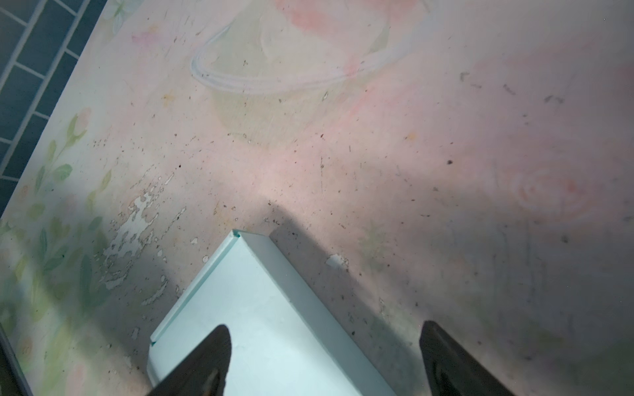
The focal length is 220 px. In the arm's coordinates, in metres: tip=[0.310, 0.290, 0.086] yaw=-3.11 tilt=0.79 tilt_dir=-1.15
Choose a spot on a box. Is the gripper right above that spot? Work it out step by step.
Box: at (267, 325)
Spot straight below the gripper: (356, 307)
Offset right in the image ≈ -0.046 m
Offset up in the image ≈ -0.006 m
Image right, in the arm's axes = (cos(yaw), sin(yaw)) = (cos(-3.11), sin(-3.11)) = (-1.000, -0.032)
Image up, in the arm's axes = (-sin(yaw), cos(yaw)) = (0.032, -1.000)
Move = offset right × image right + offset up × image up = -0.046 × (-1.000, -0.032) + (-0.006) × (0.032, -1.000) = (0.046, 0.007) m
Goal = tip + move = (0.310, 0.290) + (0.046, 0.007) = (0.356, 0.297) m
Length of the move = √(0.046² + 0.007²) = 0.047 m
Lined up (within 0.02 m)? 0.047 ≥ 0.02, so no
